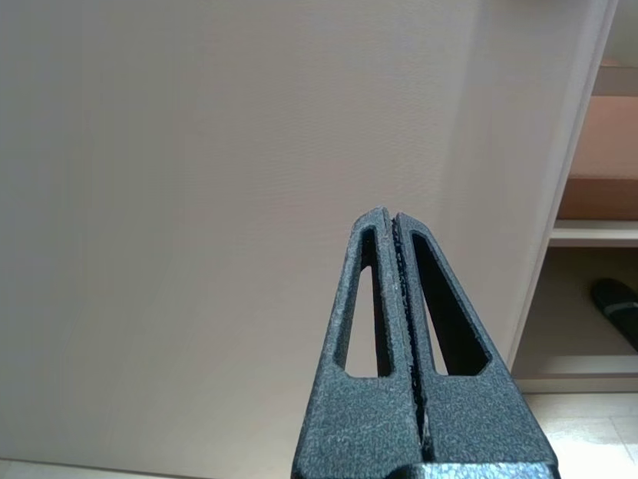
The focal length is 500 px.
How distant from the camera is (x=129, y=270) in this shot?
2.065 feet

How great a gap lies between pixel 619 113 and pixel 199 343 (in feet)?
3.28

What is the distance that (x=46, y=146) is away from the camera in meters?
0.55

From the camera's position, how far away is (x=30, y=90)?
1.685 ft

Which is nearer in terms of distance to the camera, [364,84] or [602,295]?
[364,84]

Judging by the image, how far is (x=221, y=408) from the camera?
76.0 cm

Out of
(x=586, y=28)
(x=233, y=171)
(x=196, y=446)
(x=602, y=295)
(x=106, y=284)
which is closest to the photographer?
(x=586, y=28)

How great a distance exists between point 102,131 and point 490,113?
40.1cm

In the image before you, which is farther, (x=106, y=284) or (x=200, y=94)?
(x=106, y=284)

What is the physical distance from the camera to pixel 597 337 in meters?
1.10

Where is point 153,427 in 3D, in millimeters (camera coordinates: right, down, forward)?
(-264, 302, 799)

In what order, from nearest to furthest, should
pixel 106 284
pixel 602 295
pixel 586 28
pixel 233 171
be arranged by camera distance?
pixel 586 28, pixel 233 171, pixel 106 284, pixel 602 295

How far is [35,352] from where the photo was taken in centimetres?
72.8

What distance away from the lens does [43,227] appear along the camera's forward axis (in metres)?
0.61

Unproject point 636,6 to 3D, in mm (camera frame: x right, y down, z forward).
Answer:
(703, -516, 1058)

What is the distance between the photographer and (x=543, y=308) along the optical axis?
1162mm

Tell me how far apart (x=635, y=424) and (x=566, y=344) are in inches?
8.01

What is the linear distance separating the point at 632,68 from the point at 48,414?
1397 mm

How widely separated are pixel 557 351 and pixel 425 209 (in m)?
0.72

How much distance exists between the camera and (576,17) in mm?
434

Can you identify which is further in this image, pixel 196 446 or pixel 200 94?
pixel 196 446

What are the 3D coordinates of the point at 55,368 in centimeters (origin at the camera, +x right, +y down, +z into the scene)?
(-38.7, 19.2, 74.3)
